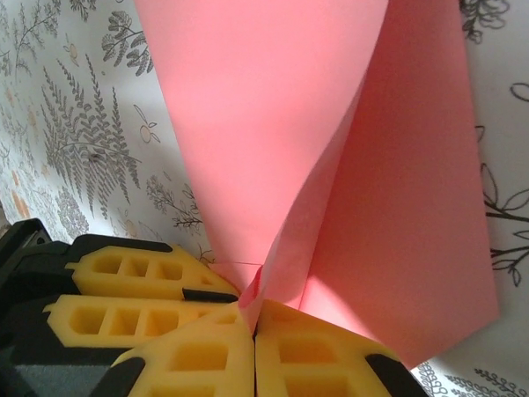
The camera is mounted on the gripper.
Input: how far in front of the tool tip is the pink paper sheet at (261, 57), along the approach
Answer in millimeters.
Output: approximately 29 millimeters
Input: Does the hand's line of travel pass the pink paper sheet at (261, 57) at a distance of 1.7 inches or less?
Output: no
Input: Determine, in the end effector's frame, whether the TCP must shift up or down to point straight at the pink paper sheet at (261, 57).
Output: up
